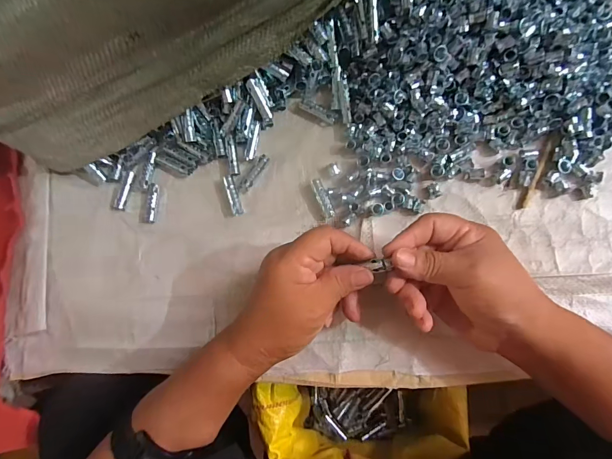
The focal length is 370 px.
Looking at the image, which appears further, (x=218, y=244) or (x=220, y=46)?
(x=218, y=244)

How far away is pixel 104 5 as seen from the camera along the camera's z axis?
210 mm

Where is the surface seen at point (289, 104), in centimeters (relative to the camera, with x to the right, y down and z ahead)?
(-1.7, -12.4, 36.3)

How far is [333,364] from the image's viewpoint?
328 mm

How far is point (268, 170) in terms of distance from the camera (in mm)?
359

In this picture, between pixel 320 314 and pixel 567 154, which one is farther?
pixel 567 154

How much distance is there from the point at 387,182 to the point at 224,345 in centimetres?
19.9

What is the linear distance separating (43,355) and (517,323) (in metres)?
0.44

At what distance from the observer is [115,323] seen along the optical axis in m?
0.36

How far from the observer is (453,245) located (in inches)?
10.63

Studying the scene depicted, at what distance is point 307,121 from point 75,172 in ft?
0.81

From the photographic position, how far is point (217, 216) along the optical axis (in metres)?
0.36

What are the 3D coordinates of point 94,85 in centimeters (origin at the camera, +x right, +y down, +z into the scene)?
(-17.5, -11.9, 30.3)

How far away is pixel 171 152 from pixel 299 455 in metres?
0.37

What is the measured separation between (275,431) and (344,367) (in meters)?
0.13

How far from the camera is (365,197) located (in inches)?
13.35

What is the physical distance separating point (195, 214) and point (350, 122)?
176 millimetres

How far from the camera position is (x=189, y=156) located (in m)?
0.36

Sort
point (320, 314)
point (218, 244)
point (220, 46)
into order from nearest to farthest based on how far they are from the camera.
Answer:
point (320, 314) < point (220, 46) < point (218, 244)

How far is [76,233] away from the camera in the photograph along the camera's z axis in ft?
1.22

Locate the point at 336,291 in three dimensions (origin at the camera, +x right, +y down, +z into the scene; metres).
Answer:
(0.023, 0.046, 0.269)

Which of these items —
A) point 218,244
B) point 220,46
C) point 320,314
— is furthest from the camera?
point 218,244

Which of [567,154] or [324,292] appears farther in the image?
[567,154]
